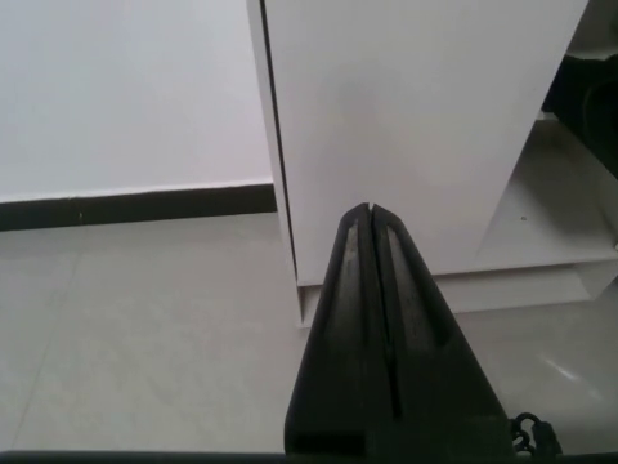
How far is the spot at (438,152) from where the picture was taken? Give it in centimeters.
It's 42.1 cm away.
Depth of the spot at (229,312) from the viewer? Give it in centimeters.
It's 73.3 cm away.
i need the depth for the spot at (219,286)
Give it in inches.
Roughly 30.0 in.
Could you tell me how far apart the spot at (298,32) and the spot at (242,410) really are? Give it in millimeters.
I'd say 539 mm.
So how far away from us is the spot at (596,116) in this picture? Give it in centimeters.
About 40.8 cm.
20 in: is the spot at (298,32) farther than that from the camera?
Nope.
